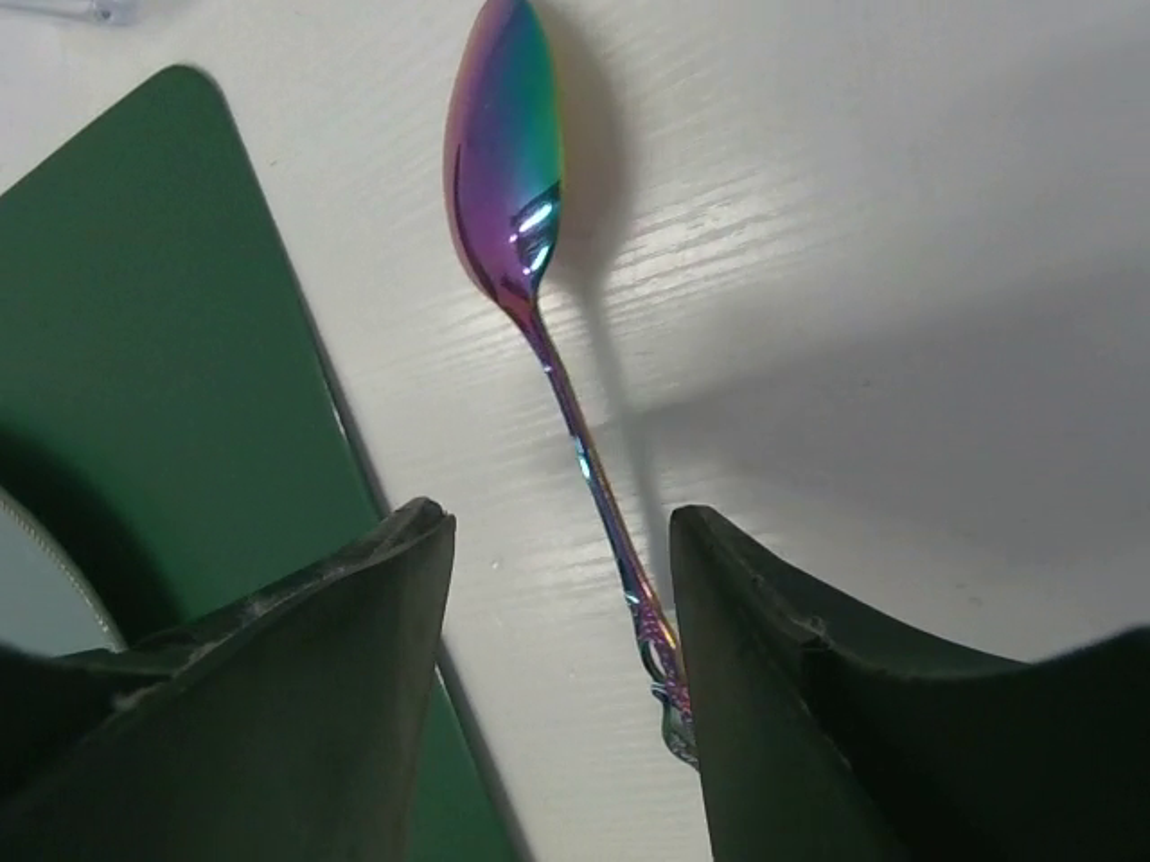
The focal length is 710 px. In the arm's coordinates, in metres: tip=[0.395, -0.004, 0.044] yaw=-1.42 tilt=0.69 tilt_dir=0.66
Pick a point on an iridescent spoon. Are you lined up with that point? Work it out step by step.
Iridescent spoon: at (505, 148)
Where the gripper would land if lowered vertically: (606, 468)
Error right in the image: about -0.014 m
Error up in the image: about 0.073 m
Image right, in the arm's axes = (cos(yaw), sin(yaw)) = (cos(-1.42), sin(-1.42)) = (0.150, -0.989)
Image up, in the arm's axes = (-sin(yaw), cos(yaw)) = (0.989, 0.150)
Move = error right * image right + error up * image up = -0.014 * (0.150, -0.989) + 0.073 * (0.989, 0.150) = (0.070, 0.025) m
New position = tip + move = (0.395, -0.004) + (0.070, 0.025) = (0.465, 0.021) m
Length of the move = sqrt(0.070^2 + 0.025^2) = 0.074 m
Lined up (within 0.02 m)? 0.074 >= 0.02, so no
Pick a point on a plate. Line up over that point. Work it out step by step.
Plate: at (54, 615)
Where the gripper would land if lowered vertically: (606, 468)
Error right in the image: about -0.228 m
Error up in the image: about -0.092 m
Image right, in the arm's axes = (cos(yaw), sin(yaw)) = (cos(-1.42), sin(-1.42)) = (0.150, -0.989)
Image up, in the arm's axes = (-sin(yaw), cos(yaw)) = (0.989, 0.150)
Move = error right * image right + error up * image up = -0.228 * (0.150, -0.989) + (-0.092) * (0.989, 0.150) = (-0.125, 0.212) m
New position = tip + move = (0.395, -0.004) + (-0.125, 0.212) = (0.270, 0.208) m
Length of the move = sqrt((-0.125)^2 + 0.212^2) = 0.246 m
Lined up before the move (within 0.02 m)? 0.246 >= 0.02, so no
